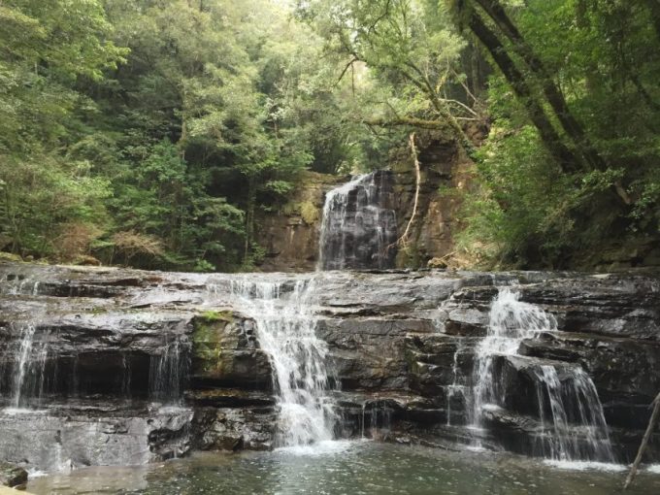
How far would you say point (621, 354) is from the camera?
759 cm

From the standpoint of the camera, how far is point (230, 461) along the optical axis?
22.0 ft

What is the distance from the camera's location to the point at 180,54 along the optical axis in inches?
840

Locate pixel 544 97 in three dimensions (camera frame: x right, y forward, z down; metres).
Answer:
(4.63, 10.13, -3.23)

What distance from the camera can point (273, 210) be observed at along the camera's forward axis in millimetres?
22688

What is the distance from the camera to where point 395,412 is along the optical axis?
26.9ft

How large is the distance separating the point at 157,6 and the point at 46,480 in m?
21.8

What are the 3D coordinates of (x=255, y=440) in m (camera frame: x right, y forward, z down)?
(-1.18, 7.45, 3.05)

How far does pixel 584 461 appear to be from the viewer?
6918 mm

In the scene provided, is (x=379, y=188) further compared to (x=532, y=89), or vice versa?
(x=379, y=188)

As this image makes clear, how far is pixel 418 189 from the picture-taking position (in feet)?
63.9

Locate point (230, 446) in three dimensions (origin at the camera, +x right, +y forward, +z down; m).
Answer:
(-1.54, 7.26, 3.08)

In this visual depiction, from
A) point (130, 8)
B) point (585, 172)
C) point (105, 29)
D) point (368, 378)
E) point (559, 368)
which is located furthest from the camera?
point (130, 8)

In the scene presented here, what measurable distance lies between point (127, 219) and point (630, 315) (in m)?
16.6

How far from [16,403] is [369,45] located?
12.9 meters

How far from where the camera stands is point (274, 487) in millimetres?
5559

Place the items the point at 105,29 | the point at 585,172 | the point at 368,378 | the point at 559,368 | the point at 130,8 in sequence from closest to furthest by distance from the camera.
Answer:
the point at 559,368
the point at 368,378
the point at 585,172
the point at 105,29
the point at 130,8

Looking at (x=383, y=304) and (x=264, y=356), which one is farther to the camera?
(x=383, y=304)

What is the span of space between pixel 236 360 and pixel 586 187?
26.0ft

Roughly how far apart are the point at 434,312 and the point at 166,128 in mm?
16925

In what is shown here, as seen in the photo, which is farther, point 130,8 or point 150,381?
point 130,8

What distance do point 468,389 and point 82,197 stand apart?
41.1ft

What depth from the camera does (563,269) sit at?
487 inches
